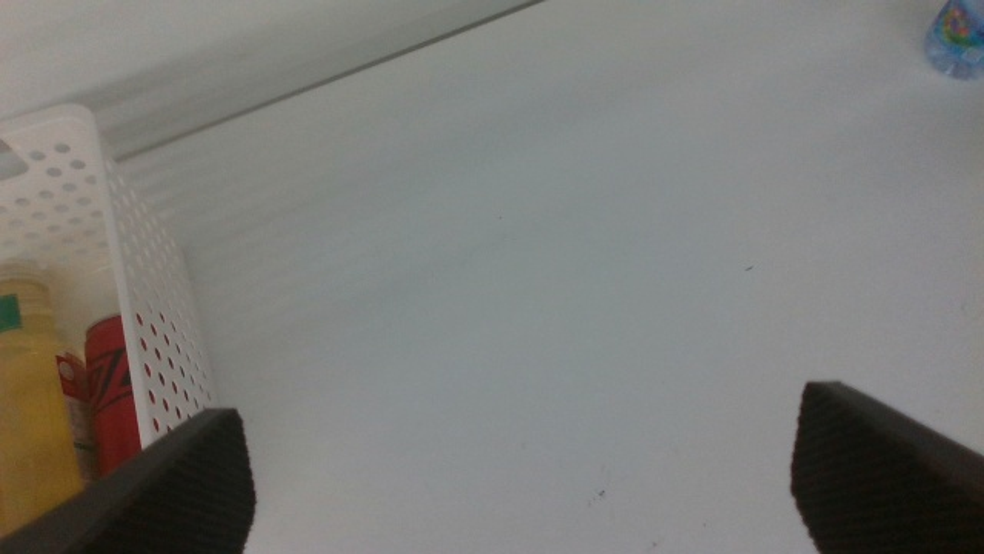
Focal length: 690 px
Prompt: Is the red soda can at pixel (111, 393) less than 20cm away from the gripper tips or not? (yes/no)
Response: no

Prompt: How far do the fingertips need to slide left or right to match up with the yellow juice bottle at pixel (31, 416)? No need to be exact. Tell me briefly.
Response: It's 27cm to the left.

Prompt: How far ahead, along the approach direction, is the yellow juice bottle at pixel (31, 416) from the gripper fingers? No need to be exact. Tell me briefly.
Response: Approx. 25cm.

